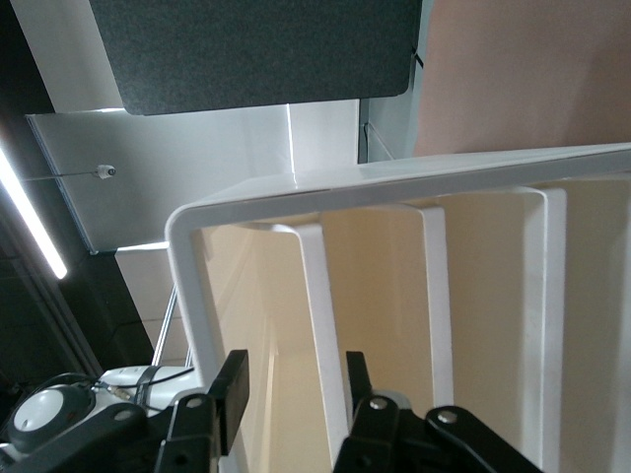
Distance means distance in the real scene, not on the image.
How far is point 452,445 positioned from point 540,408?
0.597ft

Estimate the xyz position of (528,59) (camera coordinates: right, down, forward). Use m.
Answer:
(0.196, -0.169, 0.354)

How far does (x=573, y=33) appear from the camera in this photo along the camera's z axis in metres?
0.301

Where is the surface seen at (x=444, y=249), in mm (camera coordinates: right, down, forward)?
(69, 5, 209)

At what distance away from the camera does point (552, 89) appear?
327 millimetres

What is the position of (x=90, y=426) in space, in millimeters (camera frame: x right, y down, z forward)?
(-63, 51, 104)

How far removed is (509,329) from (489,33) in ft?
1.102

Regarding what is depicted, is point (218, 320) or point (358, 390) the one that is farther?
point (218, 320)

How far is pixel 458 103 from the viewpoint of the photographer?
0.495 meters

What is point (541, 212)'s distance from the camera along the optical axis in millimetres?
212

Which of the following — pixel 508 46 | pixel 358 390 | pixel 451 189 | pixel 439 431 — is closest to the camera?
pixel 439 431

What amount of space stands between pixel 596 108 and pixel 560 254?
0.148m

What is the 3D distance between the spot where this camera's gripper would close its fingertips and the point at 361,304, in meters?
0.097

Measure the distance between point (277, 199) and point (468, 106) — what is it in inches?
15.02

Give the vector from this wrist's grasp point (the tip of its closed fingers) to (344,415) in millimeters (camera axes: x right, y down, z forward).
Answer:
(25, 37, 52)

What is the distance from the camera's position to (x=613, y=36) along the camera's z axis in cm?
26.6

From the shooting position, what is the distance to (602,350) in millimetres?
264

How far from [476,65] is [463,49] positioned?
0.132 ft

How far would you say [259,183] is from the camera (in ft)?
1.053

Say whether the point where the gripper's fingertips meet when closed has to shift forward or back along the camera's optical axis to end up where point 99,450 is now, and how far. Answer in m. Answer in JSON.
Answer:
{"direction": "back", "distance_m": 0.069}

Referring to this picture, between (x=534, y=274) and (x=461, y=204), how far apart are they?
6.5cm

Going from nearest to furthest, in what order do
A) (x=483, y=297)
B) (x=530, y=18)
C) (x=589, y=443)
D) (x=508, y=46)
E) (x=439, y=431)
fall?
(x=439, y=431) → (x=483, y=297) → (x=589, y=443) → (x=530, y=18) → (x=508, y=46)

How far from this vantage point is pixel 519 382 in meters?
0.252

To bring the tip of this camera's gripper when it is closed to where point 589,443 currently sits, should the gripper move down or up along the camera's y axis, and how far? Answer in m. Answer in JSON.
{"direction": "down", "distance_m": 0.091}

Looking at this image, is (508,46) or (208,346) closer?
(208,346)

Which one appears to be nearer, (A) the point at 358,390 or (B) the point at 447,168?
(A) the point at 358,390

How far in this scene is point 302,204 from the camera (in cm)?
19.0
